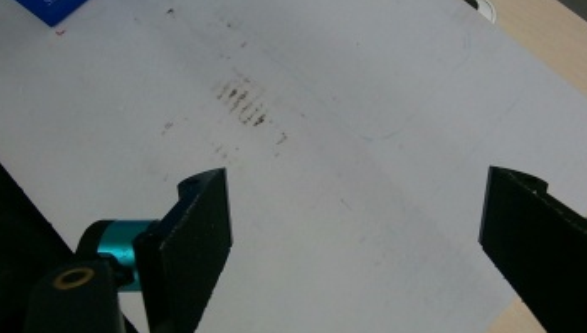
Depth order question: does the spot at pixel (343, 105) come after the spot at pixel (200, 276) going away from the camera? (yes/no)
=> yes
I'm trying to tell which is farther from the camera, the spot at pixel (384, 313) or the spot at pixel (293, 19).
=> the spot at pixel (293, 19)
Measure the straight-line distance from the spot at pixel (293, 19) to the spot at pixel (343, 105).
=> roughly 0.122 m
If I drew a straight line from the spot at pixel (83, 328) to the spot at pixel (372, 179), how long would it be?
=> roughly 0.345 m
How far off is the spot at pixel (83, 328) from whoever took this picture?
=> roughly 0.053 m
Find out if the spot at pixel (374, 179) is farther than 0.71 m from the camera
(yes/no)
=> no
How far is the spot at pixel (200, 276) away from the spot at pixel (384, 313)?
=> roughly 0.312 m
